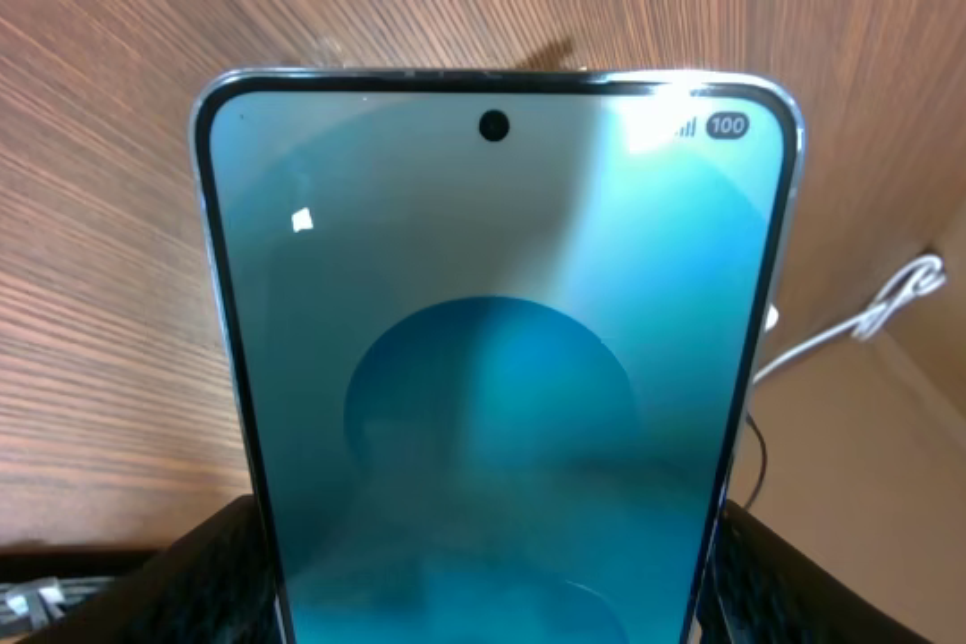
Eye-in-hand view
Alignment to the phone near column 496, row 233, two components please: lateral and vertical. Answer: right: 0.2 centimeters, up: 5.1 centimeters
